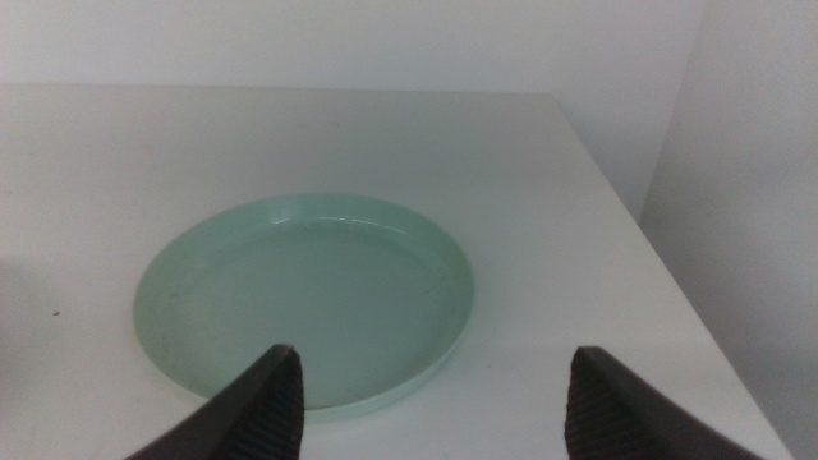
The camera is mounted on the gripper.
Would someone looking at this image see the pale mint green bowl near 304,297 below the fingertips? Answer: no
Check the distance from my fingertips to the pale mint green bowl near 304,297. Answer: 9.1 inches
